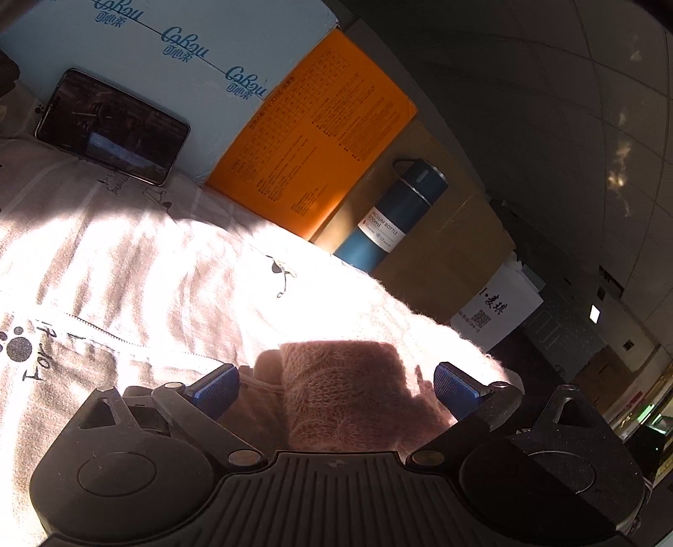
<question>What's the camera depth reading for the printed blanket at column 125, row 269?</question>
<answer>about 14.5cm</answer>
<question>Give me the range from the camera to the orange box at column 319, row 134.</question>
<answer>about 39.8cm</answer>
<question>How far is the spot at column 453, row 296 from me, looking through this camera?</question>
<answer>about 66.7cm</answer>
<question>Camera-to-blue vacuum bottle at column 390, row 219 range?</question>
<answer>about 43.7cm</answer>
